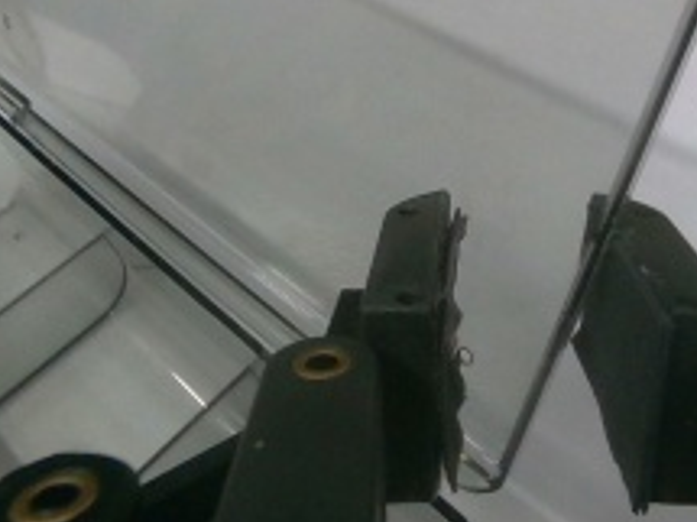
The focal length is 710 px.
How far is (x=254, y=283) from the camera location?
0.512ft

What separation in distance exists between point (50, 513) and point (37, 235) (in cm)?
18.4

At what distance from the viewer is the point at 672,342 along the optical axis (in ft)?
0.23

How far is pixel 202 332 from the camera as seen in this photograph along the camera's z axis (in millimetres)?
198

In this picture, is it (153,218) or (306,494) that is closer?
(306,494)

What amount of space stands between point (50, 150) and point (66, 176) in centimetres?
1.1

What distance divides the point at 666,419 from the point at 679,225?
5.33 inches

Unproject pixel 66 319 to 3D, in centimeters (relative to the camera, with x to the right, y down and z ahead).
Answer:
(-7.7, 1.6, 20.9)

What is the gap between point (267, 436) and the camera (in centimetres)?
6.4

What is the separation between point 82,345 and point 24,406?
0.02 meters

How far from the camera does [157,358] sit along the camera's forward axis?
0.20 meters

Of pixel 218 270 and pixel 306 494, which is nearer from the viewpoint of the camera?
pixel 306 494

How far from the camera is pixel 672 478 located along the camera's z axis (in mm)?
75

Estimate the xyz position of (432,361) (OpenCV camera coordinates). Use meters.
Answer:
(0.010, 0.011, 0.078)

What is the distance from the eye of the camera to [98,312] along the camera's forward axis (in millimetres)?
208

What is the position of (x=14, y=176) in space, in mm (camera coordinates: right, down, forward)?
(-102, -27, 234)

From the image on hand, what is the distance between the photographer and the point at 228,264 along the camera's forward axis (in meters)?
0.16

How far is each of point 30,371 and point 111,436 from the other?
0.03 metres

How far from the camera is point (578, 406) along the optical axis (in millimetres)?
169

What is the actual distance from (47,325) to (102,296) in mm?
16
